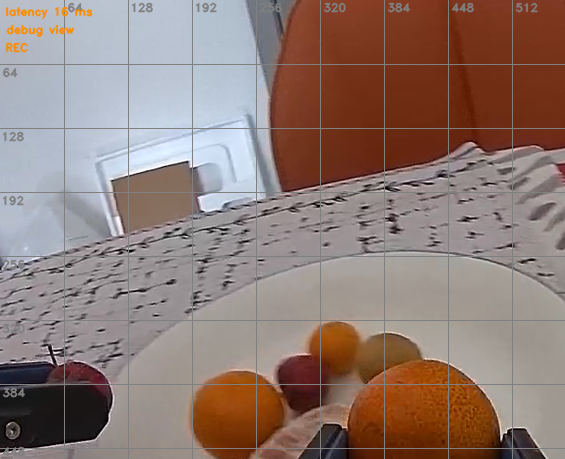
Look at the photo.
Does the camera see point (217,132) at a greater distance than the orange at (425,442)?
yes

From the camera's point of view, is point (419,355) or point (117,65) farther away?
point (117,65)

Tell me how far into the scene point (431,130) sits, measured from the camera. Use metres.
~0.743 metres

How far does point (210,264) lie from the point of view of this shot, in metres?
~0.438 metres

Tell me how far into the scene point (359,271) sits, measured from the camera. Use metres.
~0.311 metres

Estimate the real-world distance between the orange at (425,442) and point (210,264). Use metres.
~0.321 metres

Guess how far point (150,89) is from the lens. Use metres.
~1.745 metres

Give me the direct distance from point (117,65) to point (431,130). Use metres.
~1.219 metres

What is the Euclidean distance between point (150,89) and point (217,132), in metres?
~0.228 metres

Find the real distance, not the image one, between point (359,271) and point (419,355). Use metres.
~0.064 metres

